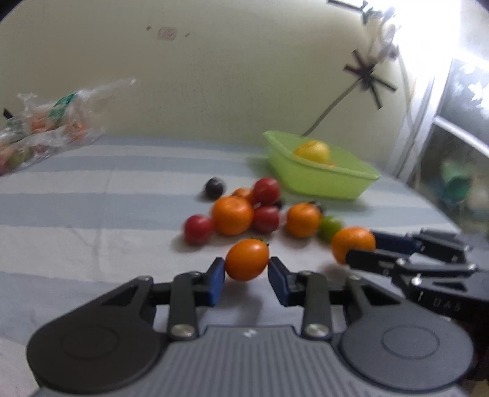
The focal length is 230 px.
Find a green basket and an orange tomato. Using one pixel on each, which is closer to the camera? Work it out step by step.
Green basket: at (345, 180), depth ≈ 30.1 cm
Orange tomato: at (231, 214), depth ≈ 20.0 cm
Depths: 20.0 < 30.1
Closer to the camera: orange tomato
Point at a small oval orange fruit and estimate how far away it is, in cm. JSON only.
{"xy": [355, 237], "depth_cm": 17.7}
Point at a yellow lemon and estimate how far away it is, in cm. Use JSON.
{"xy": [313, 151], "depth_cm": 34.4}
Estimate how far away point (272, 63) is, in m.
0.41
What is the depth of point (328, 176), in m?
0.29
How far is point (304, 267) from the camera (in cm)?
20.1
